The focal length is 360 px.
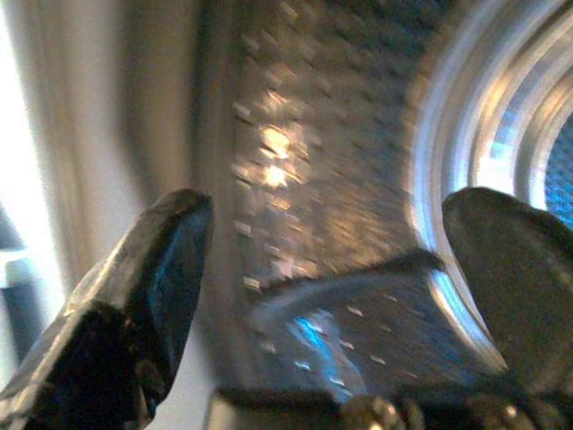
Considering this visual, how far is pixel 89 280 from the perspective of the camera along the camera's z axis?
0.06m

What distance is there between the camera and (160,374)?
0.07m

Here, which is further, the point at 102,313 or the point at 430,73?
the point at 430,73

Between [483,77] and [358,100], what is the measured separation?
169mm

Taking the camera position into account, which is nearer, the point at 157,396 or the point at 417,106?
the point at 157,396

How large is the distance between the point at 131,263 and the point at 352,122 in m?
0.39

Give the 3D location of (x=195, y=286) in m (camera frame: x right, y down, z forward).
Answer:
(-0.021, 0.017, 0.082)

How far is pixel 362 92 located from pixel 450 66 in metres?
0.12

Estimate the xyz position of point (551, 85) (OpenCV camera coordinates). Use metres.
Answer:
(0.323, -0.153, 0.441)

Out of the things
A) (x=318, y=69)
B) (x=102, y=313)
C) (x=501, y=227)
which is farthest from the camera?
(x=318, y=69)

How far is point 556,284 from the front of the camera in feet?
0.21

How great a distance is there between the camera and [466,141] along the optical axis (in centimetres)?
47.9

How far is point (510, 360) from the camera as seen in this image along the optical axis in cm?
7.3

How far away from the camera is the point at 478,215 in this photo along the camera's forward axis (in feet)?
0.28

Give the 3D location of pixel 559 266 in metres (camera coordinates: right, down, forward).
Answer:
(0.048, 0.010, 0.063)

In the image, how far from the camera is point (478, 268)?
0.09 meters

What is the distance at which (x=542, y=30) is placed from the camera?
1.377 ft

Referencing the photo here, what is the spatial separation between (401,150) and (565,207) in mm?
225

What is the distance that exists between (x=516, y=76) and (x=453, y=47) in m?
0.10

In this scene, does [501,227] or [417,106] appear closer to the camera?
[501,227]

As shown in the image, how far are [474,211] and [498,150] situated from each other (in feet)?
1.52

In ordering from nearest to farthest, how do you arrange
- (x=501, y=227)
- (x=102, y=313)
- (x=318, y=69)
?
(x=102, y=313), (x=501, y=227), (x=318, y=69)

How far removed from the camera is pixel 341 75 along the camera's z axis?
0.40 meters
